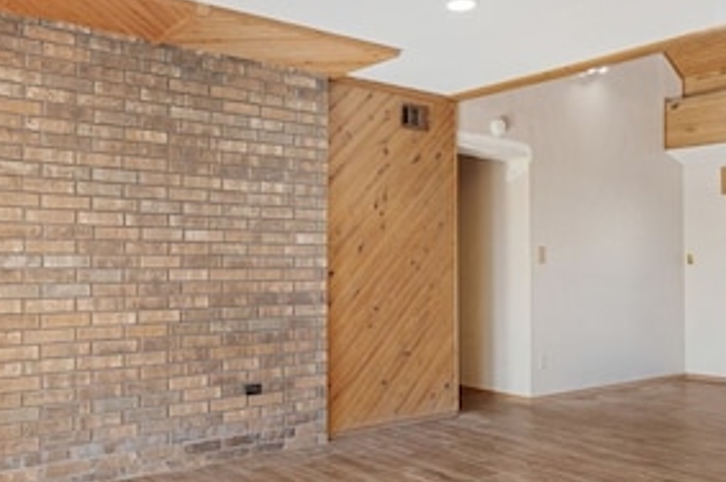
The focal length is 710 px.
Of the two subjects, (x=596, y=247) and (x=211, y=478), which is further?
(x=596, y=247)

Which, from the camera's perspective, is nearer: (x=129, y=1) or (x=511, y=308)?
(x=129, y=1)

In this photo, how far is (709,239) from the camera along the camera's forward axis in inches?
317

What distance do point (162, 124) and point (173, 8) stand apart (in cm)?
80

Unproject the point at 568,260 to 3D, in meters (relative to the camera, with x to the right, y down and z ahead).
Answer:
(1.97, 0.19, 7.00)

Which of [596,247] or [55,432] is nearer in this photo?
[55,432]

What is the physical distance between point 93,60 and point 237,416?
235cm

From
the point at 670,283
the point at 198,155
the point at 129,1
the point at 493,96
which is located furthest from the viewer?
the point at 670,283

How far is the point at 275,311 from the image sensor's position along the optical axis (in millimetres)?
4813

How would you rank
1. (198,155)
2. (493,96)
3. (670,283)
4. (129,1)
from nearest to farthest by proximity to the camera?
(129,1), (198,155), (493,96), (670,283)

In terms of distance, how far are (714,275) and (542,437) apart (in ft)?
12.8

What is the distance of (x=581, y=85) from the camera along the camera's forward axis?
716 cm

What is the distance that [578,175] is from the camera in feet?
23.3

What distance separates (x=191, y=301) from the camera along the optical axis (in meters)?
4.41

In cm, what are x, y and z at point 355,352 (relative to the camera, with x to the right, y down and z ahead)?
(-7, 84, 532)

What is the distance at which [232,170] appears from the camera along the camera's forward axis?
4620 mm

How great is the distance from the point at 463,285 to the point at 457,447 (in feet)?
8.45

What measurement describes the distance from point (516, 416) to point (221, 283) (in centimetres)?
285

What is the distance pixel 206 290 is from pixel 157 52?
4.87 ft

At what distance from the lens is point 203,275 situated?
4.47m

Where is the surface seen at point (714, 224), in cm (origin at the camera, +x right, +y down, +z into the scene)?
(383, -17, 799)

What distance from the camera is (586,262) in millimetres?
7164

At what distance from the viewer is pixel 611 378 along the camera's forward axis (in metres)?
7.37
